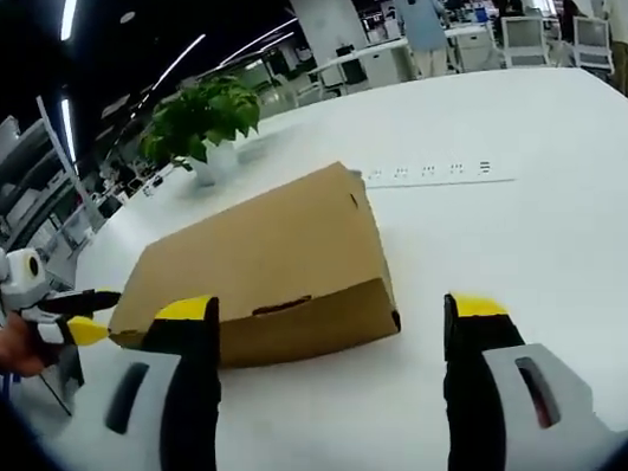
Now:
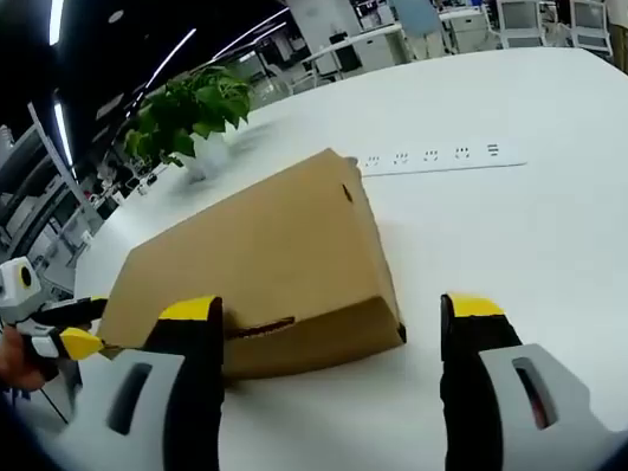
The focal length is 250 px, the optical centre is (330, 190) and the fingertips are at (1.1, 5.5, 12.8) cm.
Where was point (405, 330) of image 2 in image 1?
[399, 317]
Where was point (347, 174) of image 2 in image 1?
[353, 186]
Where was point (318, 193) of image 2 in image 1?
[327, 201]
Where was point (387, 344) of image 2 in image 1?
[383, 332]
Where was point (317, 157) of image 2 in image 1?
[327, 170]
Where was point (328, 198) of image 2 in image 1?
[336, 205]
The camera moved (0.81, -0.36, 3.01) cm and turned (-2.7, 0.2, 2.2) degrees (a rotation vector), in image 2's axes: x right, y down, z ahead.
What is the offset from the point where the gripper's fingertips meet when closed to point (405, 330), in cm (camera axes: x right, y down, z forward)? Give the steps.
Match in image 1: (399, 317)
Lens distortion: too large to triangulate
Estimated depth ≈ 15.2 cm
Right of the camera ≈ 5.3 cm
Down from the camera ≈ 10.0 cm
Offset = (right, down, depth) - fingertips = (5.3, 10.0, 15.2) - (1.1, 5.5, 12.8) = (4.2, 4.5, 2.4) cm
Between the fingers? no
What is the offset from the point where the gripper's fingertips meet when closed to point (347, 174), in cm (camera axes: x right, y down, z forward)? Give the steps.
Match in image 1: (353, 186)
Lens distortion: small
Corrected for the turn = (353, 186) rotated by (2.7, -0.2, -2.2) degrees = (352, 173)
Disparity in x = 352 - 347 = 5 px, too small to triangulate
Estimated depth ≈ 17.2 cm
Right of the camera = (x - centre x) * depth / focal length = (347 - 330) * 17.2 / 250 = 1.2 cm
Down from the camera = (y - centre y) * depth / focal length = (174 - 190) * 17.2 / 250 = -1.1 cm
Offset = (right, down, depth) - fingertips = (1.2, -1.1, 17.2) - (1.1, 5.5, 12.8) = (0.1, -6.6, 4.4) cm
Between the fingers? no
